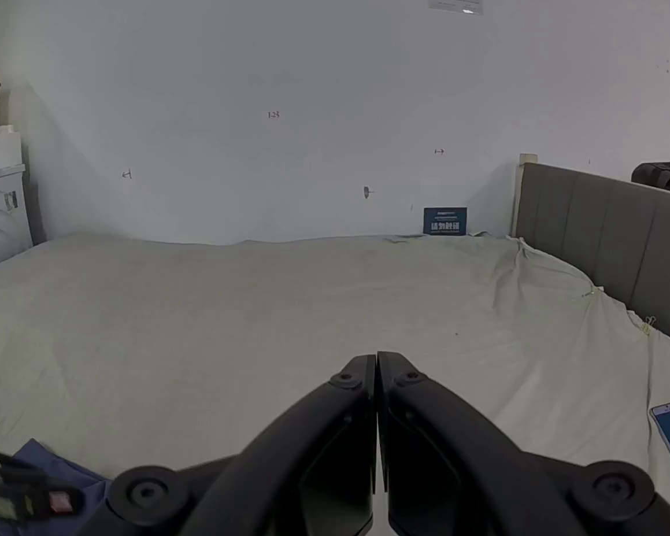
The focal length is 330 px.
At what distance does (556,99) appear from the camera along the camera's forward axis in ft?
3.28

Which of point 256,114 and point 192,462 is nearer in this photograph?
point 192,462

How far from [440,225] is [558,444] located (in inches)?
38.33

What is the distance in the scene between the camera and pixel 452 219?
1203 mm

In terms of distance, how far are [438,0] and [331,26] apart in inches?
16.41

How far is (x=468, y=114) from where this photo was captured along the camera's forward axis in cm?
104.7

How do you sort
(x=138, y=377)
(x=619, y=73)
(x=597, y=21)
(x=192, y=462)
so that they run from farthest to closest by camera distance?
(x=619, y=73), (x=597, y=21), (x=138, y=377), (x=192, y=462)

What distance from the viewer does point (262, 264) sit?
0.97 meters

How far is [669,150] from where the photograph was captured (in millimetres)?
1037

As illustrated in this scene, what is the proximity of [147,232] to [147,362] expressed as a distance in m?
0.88

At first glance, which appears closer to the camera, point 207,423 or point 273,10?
point 207,423

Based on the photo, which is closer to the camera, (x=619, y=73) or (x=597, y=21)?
(x=597, y=21)

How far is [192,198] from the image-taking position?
3.877 ft

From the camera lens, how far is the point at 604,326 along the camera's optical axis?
0.51m

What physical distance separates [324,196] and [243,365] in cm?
76.6

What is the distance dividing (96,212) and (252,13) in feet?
3.44

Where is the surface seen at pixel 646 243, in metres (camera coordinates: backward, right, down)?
(-0.481, 0.651, -0.021)

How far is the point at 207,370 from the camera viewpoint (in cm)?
53.7

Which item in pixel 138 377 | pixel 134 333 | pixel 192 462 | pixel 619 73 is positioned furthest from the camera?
pixel 619 73

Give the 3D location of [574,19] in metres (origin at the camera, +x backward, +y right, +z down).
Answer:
(-0.844, 1.000, -1.029)

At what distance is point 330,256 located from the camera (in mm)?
1027

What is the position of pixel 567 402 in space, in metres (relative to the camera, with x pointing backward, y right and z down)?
(-0.399, 0.344, 0.225)

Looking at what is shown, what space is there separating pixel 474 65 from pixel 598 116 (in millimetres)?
660
